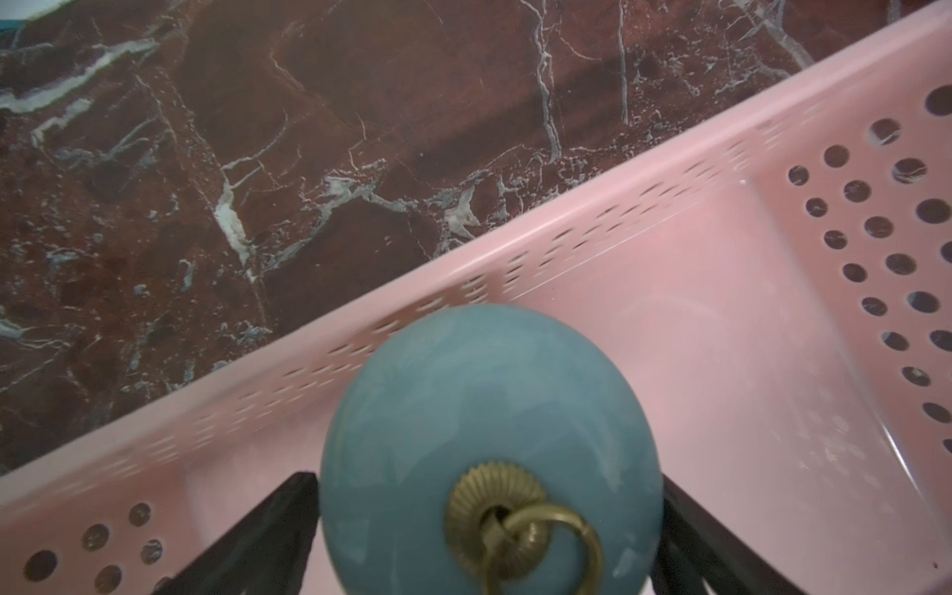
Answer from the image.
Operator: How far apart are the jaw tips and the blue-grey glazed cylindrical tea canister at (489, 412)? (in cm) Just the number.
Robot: 3.7
